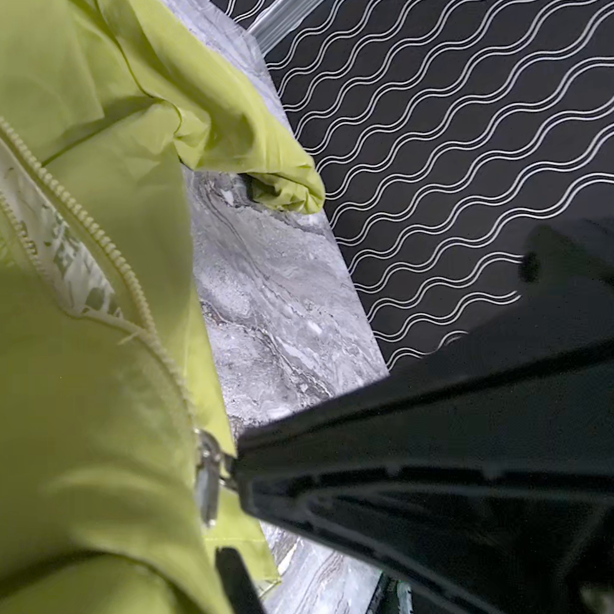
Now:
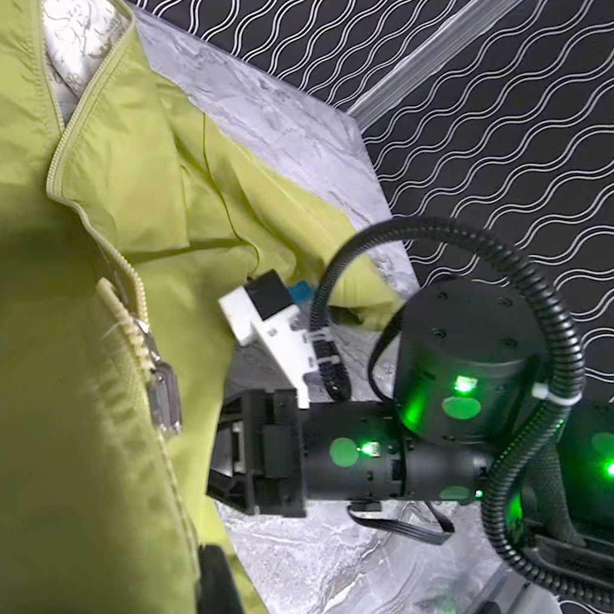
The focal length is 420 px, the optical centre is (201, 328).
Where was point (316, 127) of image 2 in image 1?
[218, 37]
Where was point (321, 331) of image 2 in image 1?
moved
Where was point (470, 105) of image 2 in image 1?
[372, 27]
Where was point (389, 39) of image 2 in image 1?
out of view
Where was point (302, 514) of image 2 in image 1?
moved
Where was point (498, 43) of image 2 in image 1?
out of view
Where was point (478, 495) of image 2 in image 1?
moved
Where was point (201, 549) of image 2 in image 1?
moved
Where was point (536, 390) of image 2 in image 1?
moved
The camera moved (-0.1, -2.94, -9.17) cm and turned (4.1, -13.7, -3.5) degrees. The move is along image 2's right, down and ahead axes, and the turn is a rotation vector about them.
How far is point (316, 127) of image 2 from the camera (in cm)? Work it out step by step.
In image 1: (218, 37)
Lens distortion: small, but non-square pixels can throw off triangulation
Depth ≈ 68.6 cm
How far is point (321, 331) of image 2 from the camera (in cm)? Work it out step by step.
In image 1: it moved, so can't triangulate
Depth ≈ 25.4 cm
